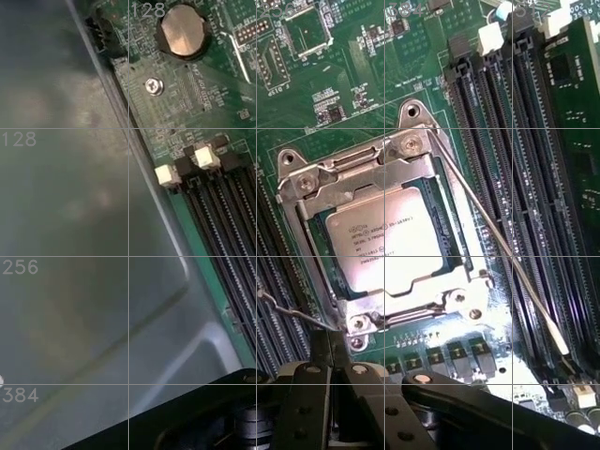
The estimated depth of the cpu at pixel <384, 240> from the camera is 15.9 centimeters.
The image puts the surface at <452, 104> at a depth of 14.8 centimeters.
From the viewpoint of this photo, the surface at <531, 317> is 16.2 centimeters away.
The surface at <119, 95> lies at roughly 17.1 centimeters from the camera.
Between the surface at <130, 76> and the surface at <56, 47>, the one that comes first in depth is the surface at <56, 47>.
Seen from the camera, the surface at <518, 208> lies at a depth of 14.9 centimeters.
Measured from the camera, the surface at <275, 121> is 16.3 centimeters away.
